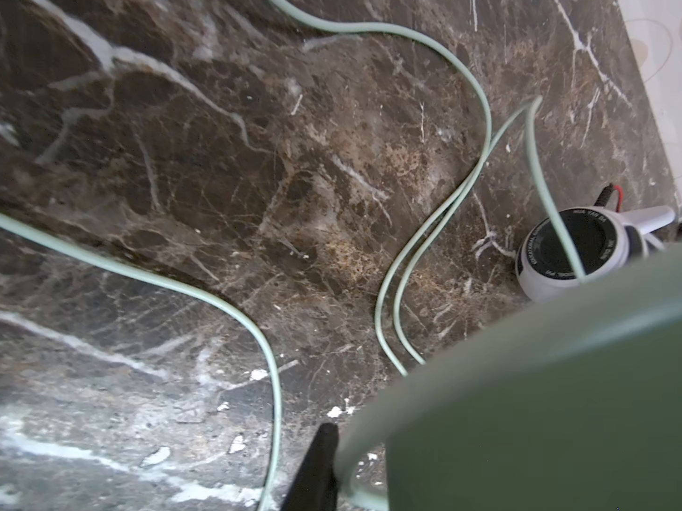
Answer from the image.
* **camera range to pixel <144, 166>:** 153 millimeters
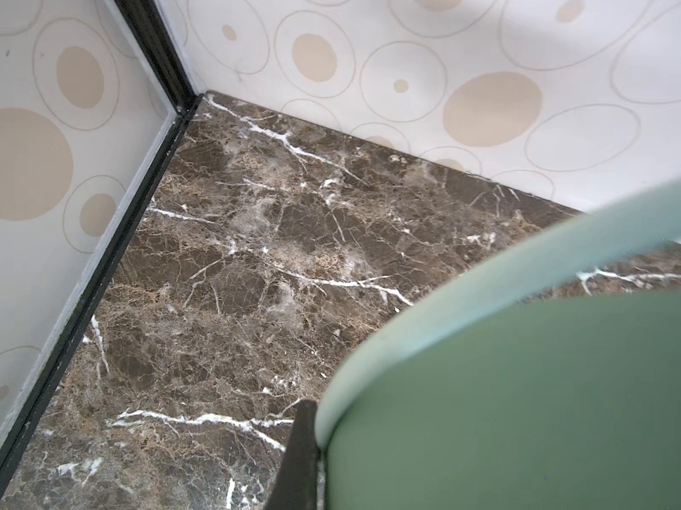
* **camera range to pixel <130, 82>:** 368 millimeters
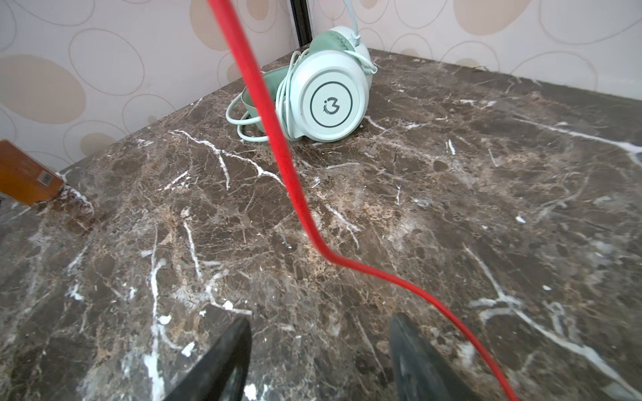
* **camera range to pixel <173, 148>:** 381 millimeters
